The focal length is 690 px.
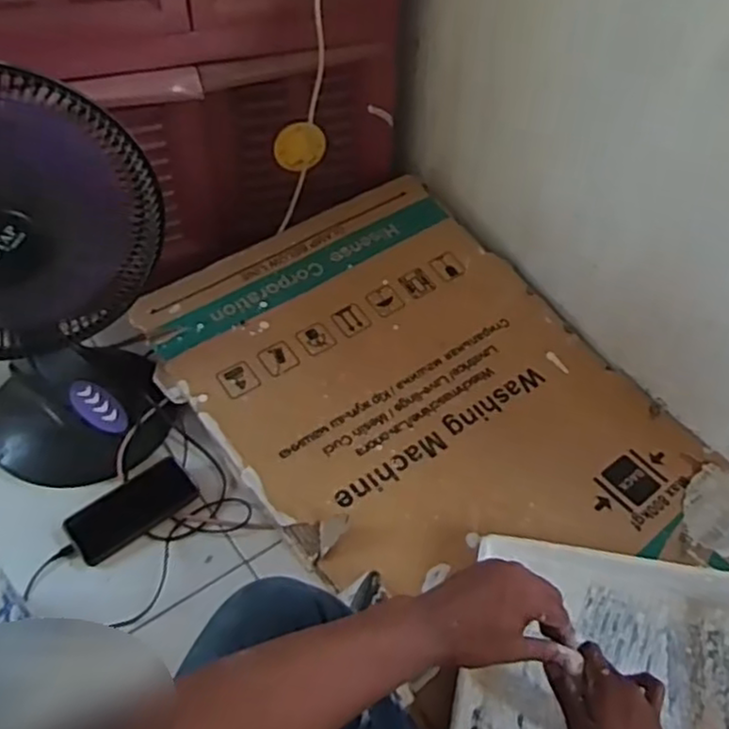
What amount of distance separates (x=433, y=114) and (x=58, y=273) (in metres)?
0.741

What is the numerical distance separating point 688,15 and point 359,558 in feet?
2.647

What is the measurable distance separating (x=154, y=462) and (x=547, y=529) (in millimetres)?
569

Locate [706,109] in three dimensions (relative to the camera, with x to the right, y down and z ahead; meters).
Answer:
(0.441, -0.328, 0.845)

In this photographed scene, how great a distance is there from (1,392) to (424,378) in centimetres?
65.5

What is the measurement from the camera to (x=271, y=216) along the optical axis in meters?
1.301

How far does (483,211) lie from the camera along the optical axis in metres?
1.312

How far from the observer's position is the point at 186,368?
3.556 ft

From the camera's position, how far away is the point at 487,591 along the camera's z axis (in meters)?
0.602

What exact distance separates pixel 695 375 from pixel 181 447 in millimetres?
789

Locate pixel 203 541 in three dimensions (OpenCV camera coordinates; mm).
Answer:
(-211, 234, 949)

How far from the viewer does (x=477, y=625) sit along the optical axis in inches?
23.43

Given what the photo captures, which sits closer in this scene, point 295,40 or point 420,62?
point 295,40

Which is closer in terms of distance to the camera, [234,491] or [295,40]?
[234,491]

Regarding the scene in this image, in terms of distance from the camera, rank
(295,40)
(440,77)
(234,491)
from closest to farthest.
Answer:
(234,491) < (295,40) < (440,77)

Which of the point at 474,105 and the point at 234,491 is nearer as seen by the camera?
the point at 234,491

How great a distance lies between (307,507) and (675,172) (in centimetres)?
68.6

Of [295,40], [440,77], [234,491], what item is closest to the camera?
[234,491]

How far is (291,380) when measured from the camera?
108.1cm

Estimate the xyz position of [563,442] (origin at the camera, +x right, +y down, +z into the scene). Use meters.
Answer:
(0.311, 0.120, 1.056)

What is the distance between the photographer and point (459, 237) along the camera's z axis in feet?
4.118

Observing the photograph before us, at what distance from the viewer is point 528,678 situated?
2.596ft

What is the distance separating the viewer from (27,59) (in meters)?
0.942
